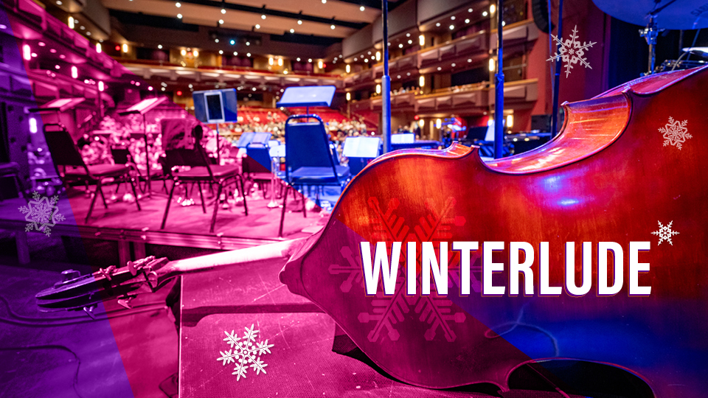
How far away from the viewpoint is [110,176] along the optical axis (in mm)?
2834

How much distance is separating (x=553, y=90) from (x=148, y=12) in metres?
23.8

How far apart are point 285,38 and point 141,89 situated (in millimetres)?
11197

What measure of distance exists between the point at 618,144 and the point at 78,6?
58.6ft

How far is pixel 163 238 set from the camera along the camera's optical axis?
7.93 feet

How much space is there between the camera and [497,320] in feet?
2.51

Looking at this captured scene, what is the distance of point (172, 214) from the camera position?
3113 mm

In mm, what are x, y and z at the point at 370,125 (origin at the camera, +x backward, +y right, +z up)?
(-23750, 1240, 5483)

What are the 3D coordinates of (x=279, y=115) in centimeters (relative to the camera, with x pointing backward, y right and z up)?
(-2436, -574, 642)

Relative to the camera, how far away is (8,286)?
7.27ft

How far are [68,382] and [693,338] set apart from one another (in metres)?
2.11

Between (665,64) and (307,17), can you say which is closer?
(665,64)

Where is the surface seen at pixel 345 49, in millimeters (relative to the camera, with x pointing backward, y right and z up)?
(-23406, -625, 10998)

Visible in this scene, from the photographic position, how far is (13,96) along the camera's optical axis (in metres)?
4.05

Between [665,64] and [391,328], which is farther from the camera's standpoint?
[665,64]

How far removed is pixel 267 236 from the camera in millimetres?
2322

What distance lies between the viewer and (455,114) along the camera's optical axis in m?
17.2

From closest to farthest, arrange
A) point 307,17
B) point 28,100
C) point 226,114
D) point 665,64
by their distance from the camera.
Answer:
point 665,64 → point 226,114 → point 28,100 → point 307,17

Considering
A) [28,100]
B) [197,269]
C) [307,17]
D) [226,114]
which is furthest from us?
[307,17]

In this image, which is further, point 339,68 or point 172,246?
point 339,68

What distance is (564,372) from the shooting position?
95 centimetres

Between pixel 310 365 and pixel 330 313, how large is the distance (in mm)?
289

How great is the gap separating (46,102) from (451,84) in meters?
18.3
